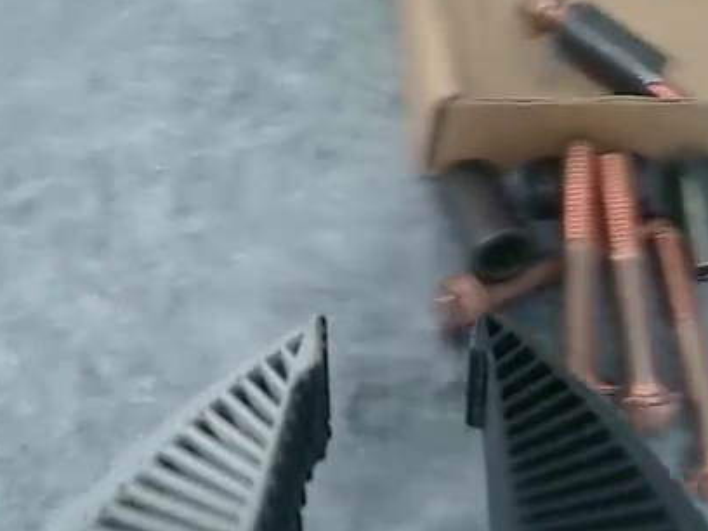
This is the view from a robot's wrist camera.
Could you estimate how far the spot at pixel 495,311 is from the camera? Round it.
0.20 metres
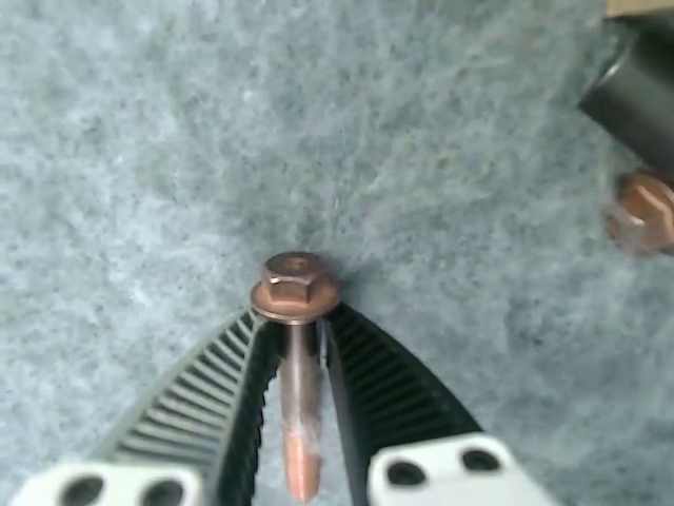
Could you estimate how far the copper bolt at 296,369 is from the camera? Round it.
0.12 metres
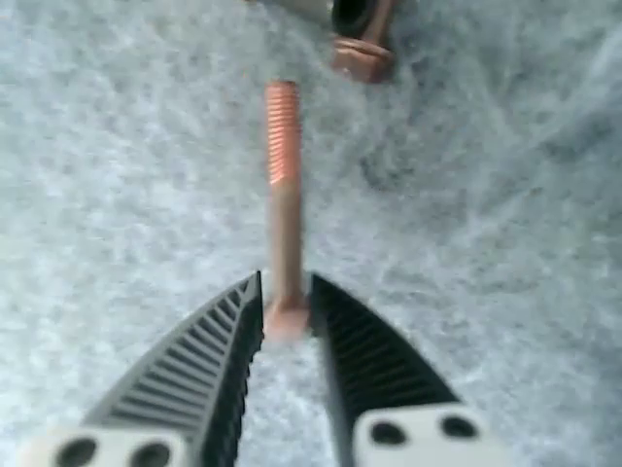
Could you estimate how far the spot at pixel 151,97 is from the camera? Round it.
0.19 metres
